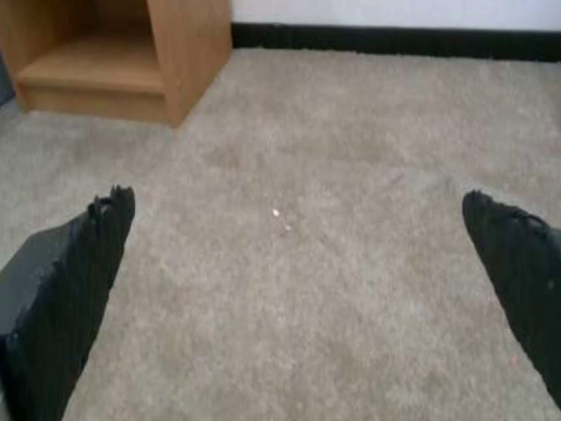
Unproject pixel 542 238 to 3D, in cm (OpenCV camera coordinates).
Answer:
(6.0, 0.5, 9.4)

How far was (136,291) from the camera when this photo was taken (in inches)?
20.53

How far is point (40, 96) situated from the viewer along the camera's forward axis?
2.810ft

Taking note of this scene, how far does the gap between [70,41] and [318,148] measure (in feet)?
2.200

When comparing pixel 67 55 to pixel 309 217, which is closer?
pixel 309 217

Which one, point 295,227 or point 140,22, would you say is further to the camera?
point 140,22

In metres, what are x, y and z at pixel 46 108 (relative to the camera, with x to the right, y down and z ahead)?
(-0.517, -0.170, 0.869)

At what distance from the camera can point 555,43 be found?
82.8 centimetres

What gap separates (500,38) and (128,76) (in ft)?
2.520

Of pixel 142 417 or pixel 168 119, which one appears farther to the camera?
pixel 168 119

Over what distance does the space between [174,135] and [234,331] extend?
397mm

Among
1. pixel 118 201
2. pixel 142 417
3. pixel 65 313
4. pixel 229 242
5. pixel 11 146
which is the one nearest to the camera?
pixel 65 313

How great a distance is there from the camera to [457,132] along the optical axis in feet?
2.318

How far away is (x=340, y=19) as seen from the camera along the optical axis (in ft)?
3.050

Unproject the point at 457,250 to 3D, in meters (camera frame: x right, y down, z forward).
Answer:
(0.228, 0.039, 0.529)

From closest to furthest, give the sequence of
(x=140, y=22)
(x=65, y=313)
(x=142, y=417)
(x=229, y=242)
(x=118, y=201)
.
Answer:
(x=65, y=313), (x=118, y=201), (x=142, y=417), (x=229, y=242), (x=140, y=22)

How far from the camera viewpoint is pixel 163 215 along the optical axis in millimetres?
615

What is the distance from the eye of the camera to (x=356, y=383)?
420mm

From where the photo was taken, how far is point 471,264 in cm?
51.1

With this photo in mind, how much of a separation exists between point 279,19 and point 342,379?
28.65 inches

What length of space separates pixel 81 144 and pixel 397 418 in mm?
675

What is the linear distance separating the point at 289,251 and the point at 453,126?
371 millimetres

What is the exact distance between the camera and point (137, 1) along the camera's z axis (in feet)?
3.364
